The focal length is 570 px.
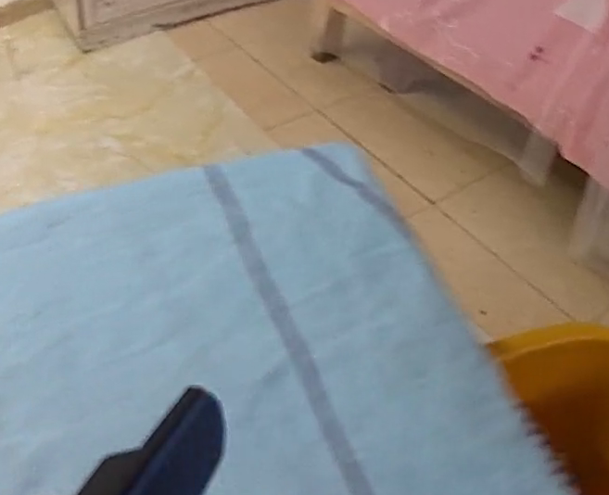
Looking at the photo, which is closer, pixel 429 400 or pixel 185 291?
pixel 429 400

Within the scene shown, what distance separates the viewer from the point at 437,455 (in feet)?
0.654

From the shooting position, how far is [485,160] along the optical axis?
1.552 meters

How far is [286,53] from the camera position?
1.936m

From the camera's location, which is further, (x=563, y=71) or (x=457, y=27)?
(x=457, y=27)

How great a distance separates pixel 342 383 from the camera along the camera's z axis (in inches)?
8.73

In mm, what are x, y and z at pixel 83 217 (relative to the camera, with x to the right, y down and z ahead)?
(-116, -15, 282)

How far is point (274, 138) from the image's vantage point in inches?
62.65

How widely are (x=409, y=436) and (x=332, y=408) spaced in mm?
31

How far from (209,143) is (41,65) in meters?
0.878

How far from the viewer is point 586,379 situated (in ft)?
1.287

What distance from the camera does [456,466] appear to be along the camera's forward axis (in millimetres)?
195

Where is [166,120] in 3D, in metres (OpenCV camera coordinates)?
(-0.424, -0.367, 1.647)

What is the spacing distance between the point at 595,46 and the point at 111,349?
120.2 centimetres

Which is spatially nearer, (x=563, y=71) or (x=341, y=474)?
(x=341, y=474)

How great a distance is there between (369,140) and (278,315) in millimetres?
1402

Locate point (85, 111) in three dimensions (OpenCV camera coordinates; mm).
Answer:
(-711, -412, 1683)

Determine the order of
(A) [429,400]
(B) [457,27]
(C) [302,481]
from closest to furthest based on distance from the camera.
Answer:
1. (C) [302,481]
2. (A) [429,400]
3. (B) [457,27]

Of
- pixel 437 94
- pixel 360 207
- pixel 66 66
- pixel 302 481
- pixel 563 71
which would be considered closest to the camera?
pixel 302 481

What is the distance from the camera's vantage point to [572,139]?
3.827ft

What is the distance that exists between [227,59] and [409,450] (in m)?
1.864

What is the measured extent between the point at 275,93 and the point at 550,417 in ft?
4.917

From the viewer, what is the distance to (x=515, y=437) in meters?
0.203
